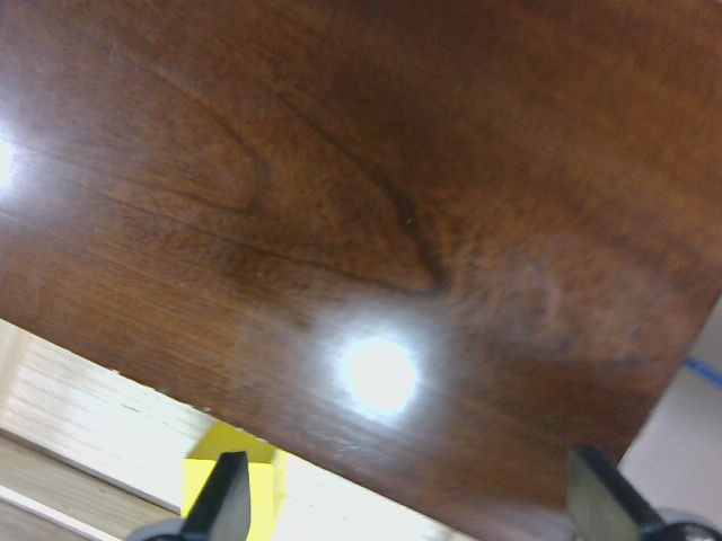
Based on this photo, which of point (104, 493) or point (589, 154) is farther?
point (104, 493)

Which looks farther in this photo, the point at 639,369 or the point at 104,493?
the point at 104,493

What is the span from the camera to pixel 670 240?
23.1 centimetres

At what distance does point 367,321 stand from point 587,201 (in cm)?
11.1

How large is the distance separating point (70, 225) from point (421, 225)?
0.517ft

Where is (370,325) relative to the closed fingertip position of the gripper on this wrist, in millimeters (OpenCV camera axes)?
(-9, -34, 77)

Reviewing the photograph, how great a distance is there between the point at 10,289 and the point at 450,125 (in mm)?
212

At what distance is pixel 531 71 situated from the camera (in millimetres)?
224

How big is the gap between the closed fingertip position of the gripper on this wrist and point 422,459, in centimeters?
8.9

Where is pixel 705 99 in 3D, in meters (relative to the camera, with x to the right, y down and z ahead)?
(0.146, -0.074, 0.223)

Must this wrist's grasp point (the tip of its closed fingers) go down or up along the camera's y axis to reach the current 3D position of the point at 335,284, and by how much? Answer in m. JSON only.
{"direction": "up", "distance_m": 0.052}

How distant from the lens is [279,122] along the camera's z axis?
0.229 meters

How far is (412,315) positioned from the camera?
23.6 centimetres

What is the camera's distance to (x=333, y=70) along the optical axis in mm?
226

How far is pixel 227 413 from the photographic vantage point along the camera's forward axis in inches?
9.53

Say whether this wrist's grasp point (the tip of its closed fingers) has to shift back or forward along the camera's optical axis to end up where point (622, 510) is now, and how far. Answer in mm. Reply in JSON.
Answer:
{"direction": "back", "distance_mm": 48}

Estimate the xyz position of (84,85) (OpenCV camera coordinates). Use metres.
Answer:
(-0.123, -0.082, 0.229)

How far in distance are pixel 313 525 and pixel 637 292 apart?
0.810ft

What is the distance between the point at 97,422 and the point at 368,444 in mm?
201

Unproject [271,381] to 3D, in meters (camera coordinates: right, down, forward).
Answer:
(-0.043, 0.050, 0.240)

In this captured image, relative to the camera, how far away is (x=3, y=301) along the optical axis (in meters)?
0.240

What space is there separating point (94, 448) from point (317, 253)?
0.742 ft

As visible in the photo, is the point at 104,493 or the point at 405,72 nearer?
the point at 405,72

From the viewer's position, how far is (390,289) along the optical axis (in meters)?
0.235

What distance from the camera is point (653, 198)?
0.229 m
